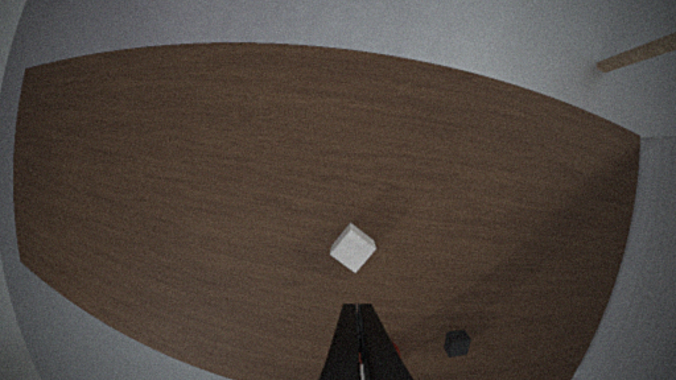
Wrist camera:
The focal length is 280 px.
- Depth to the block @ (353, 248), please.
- 0.394 m
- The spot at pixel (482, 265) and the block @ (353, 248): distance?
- 0.238 m
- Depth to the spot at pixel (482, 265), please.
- 0.435 m
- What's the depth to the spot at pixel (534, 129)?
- 0.407 m
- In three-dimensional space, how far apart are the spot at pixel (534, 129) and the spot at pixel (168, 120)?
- 0.654 m
